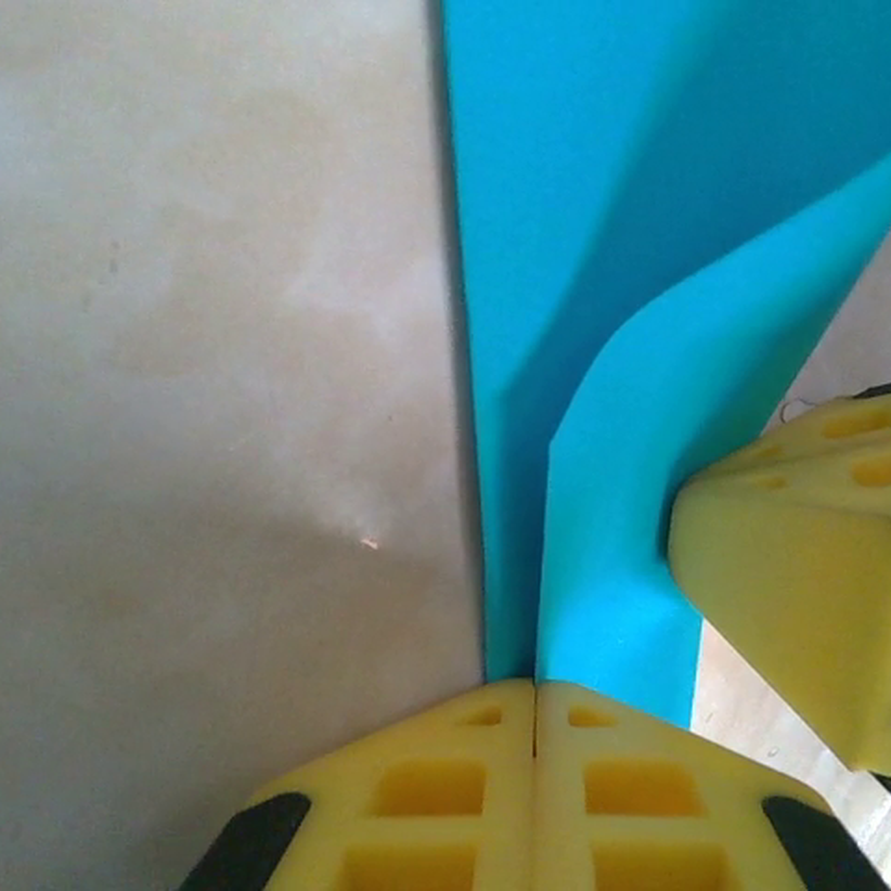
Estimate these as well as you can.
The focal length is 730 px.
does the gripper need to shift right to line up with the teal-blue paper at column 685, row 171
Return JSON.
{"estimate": true}
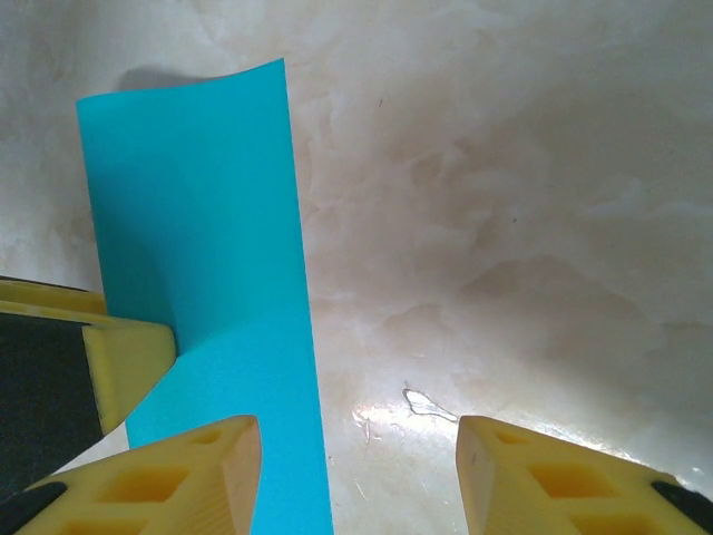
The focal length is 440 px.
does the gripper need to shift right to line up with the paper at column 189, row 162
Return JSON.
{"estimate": false}
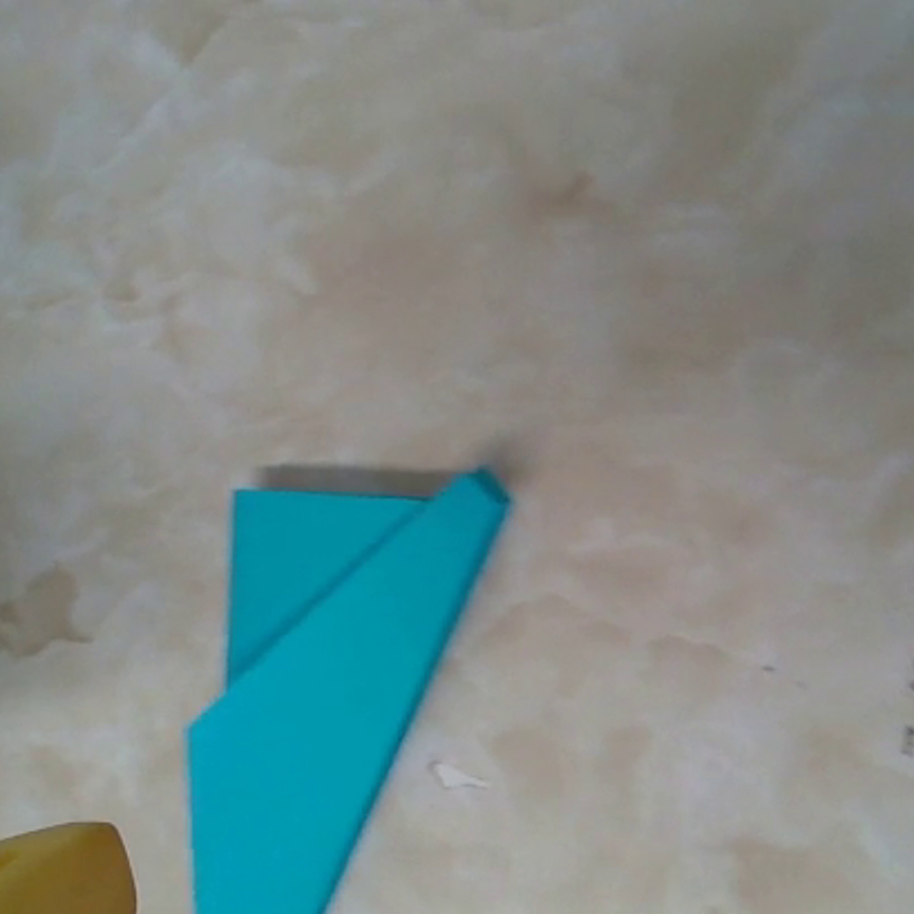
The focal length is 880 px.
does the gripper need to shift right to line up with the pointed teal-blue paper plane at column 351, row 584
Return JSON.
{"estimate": false}
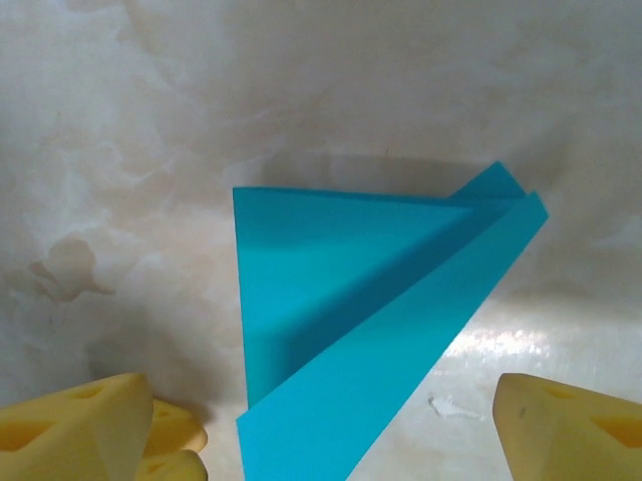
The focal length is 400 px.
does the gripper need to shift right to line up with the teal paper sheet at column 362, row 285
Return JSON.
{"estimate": true}
